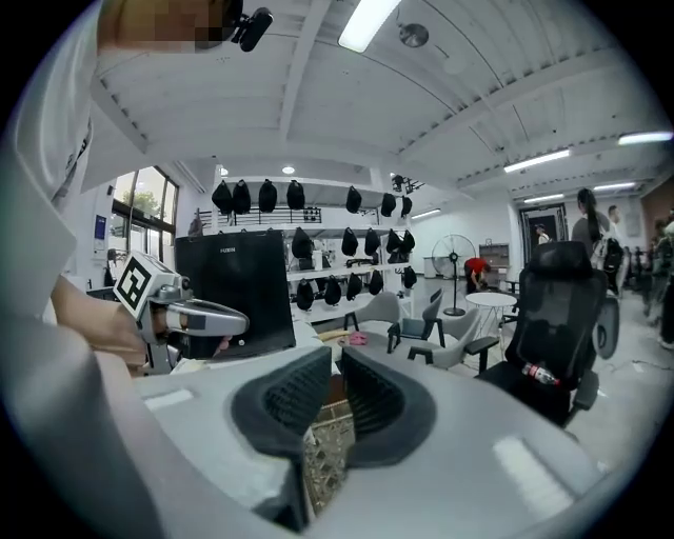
Q1. Let me know whether point (422, 205) is farther from the camera than 4m.
A1. yes

Q2. Estimate depth: point (423, 220). Give it in m. No need to be exact. Just the number.
A2. 5.3

Q3. In three-dimensional space, how far apart are point (423, 220) and point (419, 210) in m? No need to be exact. Just the number.
A3. 0.5

Q4. Is point (334, 293) in excess of 0.57m from the lens?
A4. yes

Q5. Tell me the distance from the viewpoint to point (419, 210). Give it in m. No need to be exact. Just the number.
A5. 5.0

